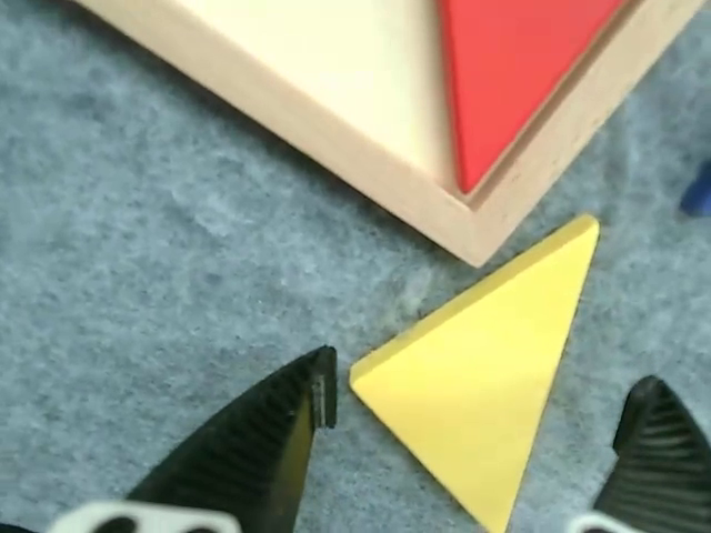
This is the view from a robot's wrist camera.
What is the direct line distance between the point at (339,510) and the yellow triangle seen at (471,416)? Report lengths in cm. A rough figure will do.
My estimate is 5 centimeters.

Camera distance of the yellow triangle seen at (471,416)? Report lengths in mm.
125 millimeters.

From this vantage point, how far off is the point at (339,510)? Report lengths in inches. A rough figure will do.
6 inches, roughly.

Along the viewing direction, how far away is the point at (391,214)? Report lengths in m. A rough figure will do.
Approximately 0.11 meters.

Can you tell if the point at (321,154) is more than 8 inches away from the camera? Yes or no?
No

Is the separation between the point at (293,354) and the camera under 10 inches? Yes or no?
Yes

